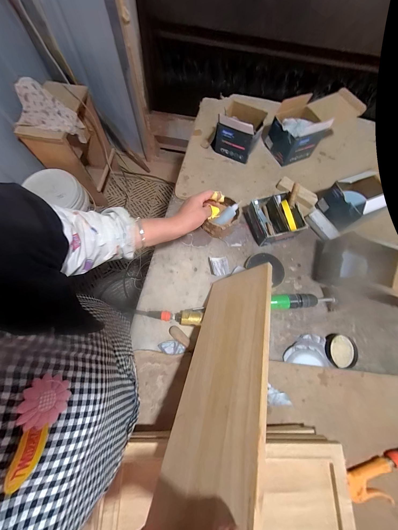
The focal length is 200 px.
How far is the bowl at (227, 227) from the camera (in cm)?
63.6
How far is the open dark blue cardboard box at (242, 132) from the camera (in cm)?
72.4
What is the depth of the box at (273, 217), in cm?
62.8
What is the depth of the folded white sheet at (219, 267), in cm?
60.7
